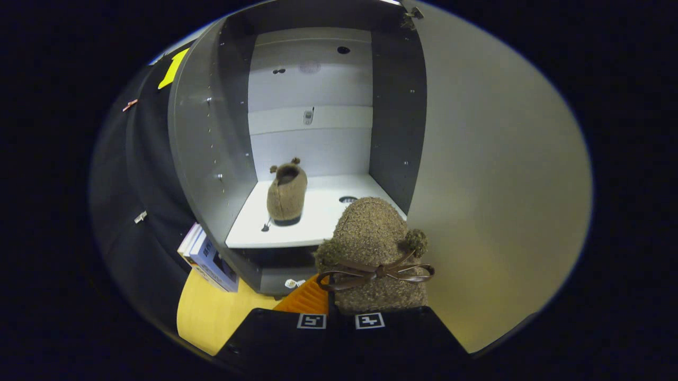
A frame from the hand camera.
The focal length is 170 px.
closer one (the point at (284,230), the point at (475,264)): The point at (475,264)
foreground pick, the point at (386,127) vs the point at (452,212): The point at (452,212)
camera depth of the point at (375,196): 40 centimetres
the point at (305,118) depth from viewpoint: 40 centimetres
the point at (269,149) range from camera: 42 centimetres
Euclidean distance the point at (375,196) to the point at (305,118): 29 centimetres
range the point at (475,264) to the point at (284,230): 30 centimetres
